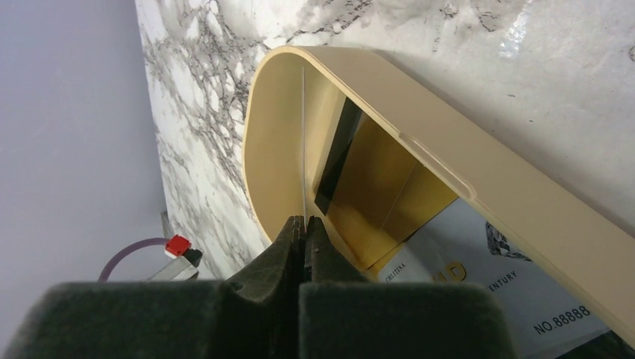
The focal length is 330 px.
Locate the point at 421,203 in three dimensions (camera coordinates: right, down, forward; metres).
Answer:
(0.041, 0.009, 0.130)

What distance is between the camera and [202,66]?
0.313 m

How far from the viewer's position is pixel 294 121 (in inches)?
6.88

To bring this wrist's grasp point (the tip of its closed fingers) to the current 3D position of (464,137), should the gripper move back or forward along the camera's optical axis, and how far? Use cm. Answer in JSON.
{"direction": "back", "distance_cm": 5.2}

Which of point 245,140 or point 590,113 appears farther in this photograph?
point 245,140

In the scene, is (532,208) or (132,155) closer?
(532,208)

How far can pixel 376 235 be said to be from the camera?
0.511 feet

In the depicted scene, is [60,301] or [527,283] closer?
[60,301]

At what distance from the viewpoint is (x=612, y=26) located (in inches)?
3.18

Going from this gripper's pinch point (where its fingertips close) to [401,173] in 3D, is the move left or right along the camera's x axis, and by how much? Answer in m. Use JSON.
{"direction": "right", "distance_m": 0.040}

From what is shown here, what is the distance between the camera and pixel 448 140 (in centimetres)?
9.3

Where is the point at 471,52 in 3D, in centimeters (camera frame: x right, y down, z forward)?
(5.2, -4.4, 11.0)

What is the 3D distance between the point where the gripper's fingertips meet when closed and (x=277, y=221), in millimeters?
33

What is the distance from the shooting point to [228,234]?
37.1 centimetres

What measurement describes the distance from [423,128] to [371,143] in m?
0.055

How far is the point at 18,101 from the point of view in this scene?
49.0 cm

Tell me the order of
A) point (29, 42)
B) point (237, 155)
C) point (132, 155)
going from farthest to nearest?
point (132, 155)
point (29, 42)
point (237, 155)

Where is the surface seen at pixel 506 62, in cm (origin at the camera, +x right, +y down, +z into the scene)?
(5.9, -3.8, 10.2)

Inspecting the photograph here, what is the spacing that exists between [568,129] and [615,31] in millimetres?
26

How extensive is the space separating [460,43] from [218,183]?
11.68 inches

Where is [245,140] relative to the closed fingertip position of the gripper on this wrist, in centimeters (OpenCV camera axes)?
(-3.3, -4.0, 1.8)

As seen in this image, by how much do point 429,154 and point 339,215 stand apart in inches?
3.81

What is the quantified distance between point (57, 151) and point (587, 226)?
0.700 meters

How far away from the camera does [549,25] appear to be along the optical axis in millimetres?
91

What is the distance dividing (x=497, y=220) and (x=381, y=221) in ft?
0.263

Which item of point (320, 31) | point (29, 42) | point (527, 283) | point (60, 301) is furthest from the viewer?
point (29, 42)

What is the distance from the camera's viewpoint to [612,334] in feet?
0.281
